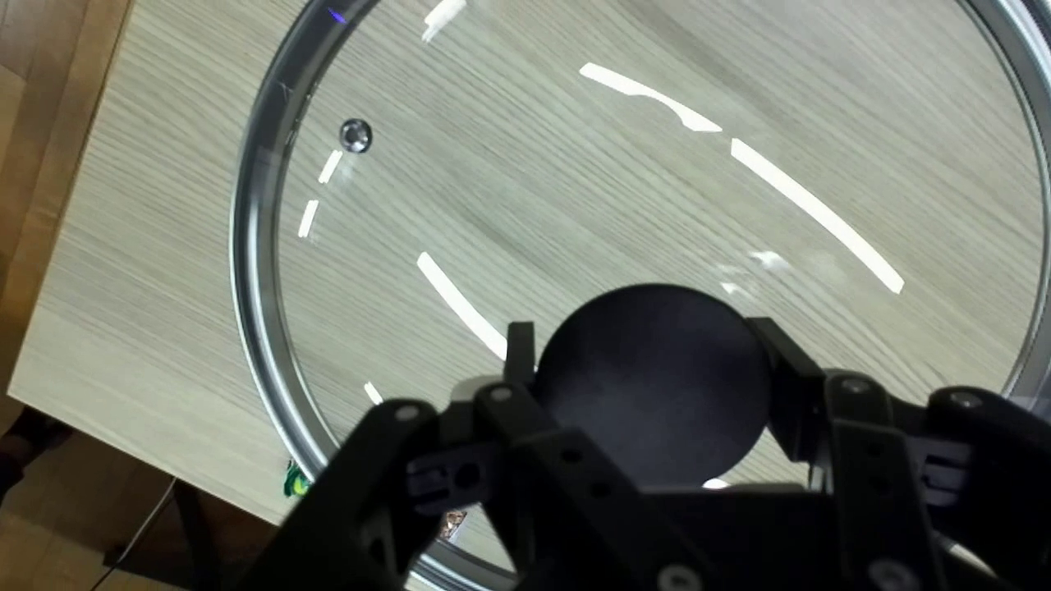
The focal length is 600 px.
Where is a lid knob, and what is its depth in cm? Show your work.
Pixel: (664, 386)
Endpoints: (576, 310), (751, 449)
Size in pixels = sqrt((751 - 576)^2 + (449 - 310)^2) = 223 px
Physical size: about 5.2 cm
Depth = focal length * physical size / size in pixels = 600 * 5.2 / 223 = 14.0 cm
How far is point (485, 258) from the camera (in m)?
0.364
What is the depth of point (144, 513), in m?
1.667
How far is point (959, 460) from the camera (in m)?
0.113
